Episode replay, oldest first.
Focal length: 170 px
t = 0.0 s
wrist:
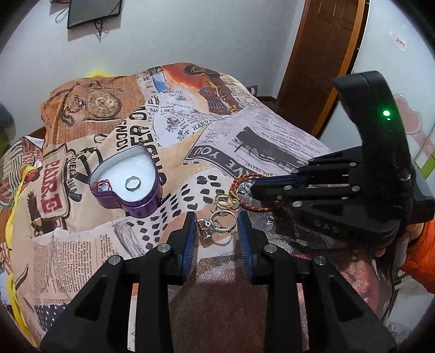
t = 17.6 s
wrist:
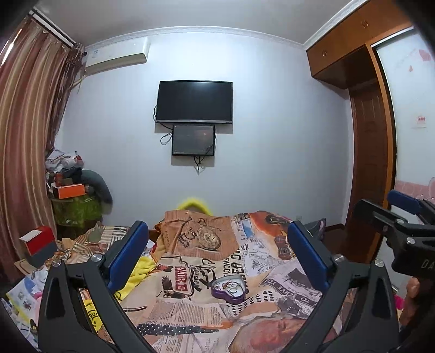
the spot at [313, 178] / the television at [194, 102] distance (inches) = 61.4
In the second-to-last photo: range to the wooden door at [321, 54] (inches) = 46.7
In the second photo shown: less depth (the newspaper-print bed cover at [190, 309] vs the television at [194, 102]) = newspaper-print bed cover
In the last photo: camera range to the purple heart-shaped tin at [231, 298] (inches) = 13.5
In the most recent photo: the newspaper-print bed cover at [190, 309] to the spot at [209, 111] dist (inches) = 58.6
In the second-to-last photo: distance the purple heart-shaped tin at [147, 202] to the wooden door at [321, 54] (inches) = 80.8
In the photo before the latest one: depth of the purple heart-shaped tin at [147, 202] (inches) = 6.9
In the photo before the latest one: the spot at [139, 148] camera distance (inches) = 8.7
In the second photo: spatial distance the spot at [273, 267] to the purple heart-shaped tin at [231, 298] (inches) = 7.5
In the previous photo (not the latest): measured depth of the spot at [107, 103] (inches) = 16.0
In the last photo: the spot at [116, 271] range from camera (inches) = 2.7
